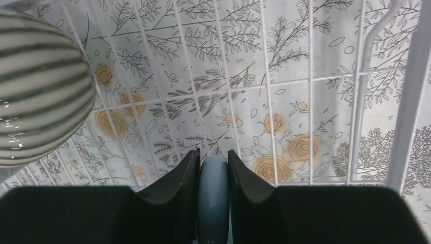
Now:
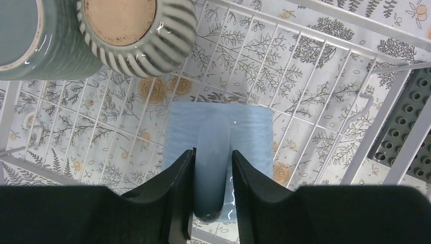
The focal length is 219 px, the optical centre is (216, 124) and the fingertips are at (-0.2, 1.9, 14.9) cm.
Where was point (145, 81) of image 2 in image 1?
[99, 118]
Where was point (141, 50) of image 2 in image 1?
out of view
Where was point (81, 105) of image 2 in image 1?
[70, 168]
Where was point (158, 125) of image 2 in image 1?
[141, 155]
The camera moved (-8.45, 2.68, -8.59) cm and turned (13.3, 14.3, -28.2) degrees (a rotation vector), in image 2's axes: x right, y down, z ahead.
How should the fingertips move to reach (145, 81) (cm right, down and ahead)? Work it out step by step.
Same point in image 1: (99, 118)
Lens distortion: small
With the camera's turn undone = (99, 118) rotated by (-13.3, -14.3, 28.2) degrees = (28, 91)
Shift in x = 28 - 145 = -117 px
Pixels from centre = 28 - 216 = -188 px
Depth = (focal length * move right - pixels from centre * move ahead) / shift = (219 * (-8.45) - (-188) * (-8.59)) / (-117) = (-1850.55 - 1614.92) / (-117) = -3465.47 / (-117) = 29.6 cm
Right of the camera = (x - centre x) * depth / focal length = (145 - 216) * 29.6 / 219 = -9.6 cm
Down from the camera = (y - centre y) * depth / focal length = (81 - 124) * 29.6 / 219 = -5.8 cm
Offset = (right, down, depth) - fingertips = (-9.6, -5.8, 29.6) - (-0.2, 1.9, 14.9) = (-9.4, -7.7, 14.7) cm
If I closed now, would that point be between the fingertips? no
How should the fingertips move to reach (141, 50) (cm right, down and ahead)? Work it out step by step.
Same point in image 1: out of view, so can't triangulate
Depth: about 16.8 cm
Right of the camera = (x - centre x) * depth / focal length = (141 - 216) * 16.8 / 219 = -5.8 cm
Down from the camera = (y - centre y) * depth / focal length = (50 - 124) * 16.8 / 219 = -5.7 cm
Offset = (right, down, depth) - fingertips = (-5.8, -5.7, 16.8) - (-0.2, 1.9, 14.9) = (-5.6, -7.6, 1.9) cm
If I closed now, would that point be between the fingertips? no
